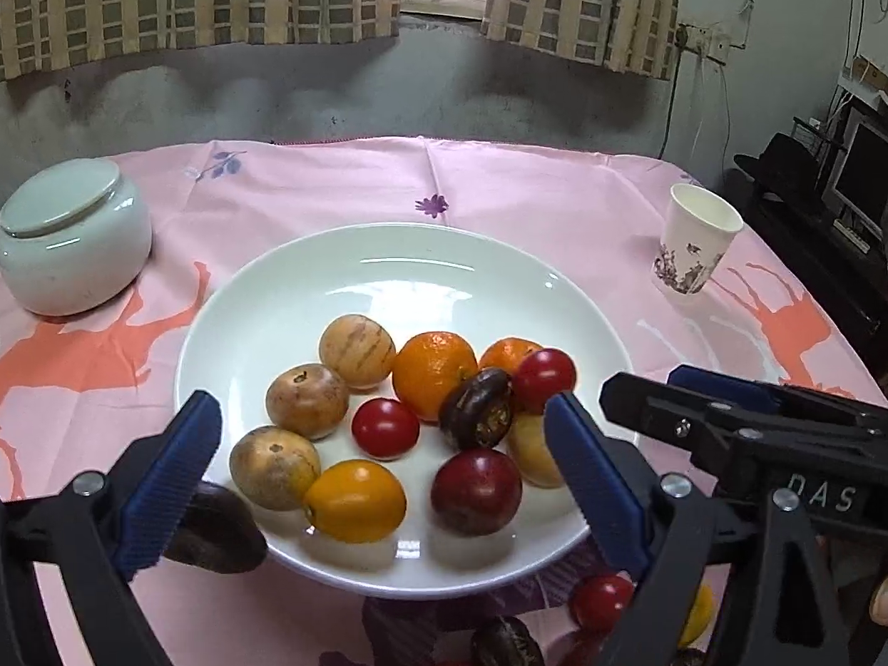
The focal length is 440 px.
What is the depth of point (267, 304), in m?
0.276
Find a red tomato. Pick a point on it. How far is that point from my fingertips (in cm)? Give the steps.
Where the fingertips would meet: pixel (380, 386), depth ≈ 13.1 cm
Red tomato: pixel (386, 426), depth ≈ 19.5 cm
Ahead = object depth - fingertip depth = 19.5 - 13.1 = 6.4 cm
Right of the fingertips ≈ 0.3 cm
Down from the fingertips ≈ 3.7 cm
Straight-line distance = sqrt(ahead^2 + right^2 + down^2) = sqrt(6.4^2 + 0.3^2 + 3.7^2) = 7.4 cm
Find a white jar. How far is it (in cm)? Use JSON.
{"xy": [73, 237], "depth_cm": 24.4}
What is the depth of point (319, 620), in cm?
14.1
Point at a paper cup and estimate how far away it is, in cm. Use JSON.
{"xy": [703, 224], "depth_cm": 26.7}
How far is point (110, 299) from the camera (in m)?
0.288
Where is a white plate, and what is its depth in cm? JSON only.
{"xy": [410, 275], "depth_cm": 31.2}
